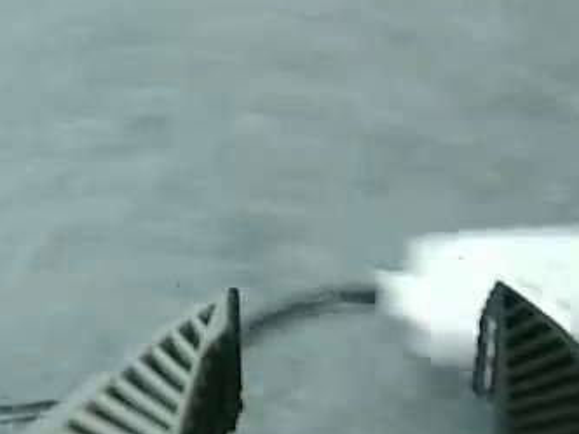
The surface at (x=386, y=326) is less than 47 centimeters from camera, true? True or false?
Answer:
True
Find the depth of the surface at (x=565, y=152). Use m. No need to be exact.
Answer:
0.23 meters
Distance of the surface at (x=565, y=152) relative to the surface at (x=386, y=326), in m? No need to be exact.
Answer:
0.07 meters
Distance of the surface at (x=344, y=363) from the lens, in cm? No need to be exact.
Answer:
21 centimeters
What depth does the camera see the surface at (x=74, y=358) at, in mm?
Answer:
229 millimeters
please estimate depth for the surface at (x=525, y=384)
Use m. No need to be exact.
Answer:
0.10 meters
